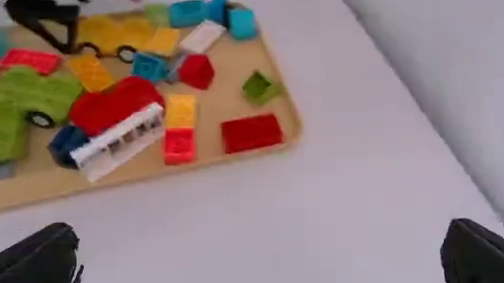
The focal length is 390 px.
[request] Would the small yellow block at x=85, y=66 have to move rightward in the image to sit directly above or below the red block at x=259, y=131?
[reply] yes
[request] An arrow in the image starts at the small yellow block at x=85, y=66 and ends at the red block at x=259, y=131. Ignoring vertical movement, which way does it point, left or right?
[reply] right
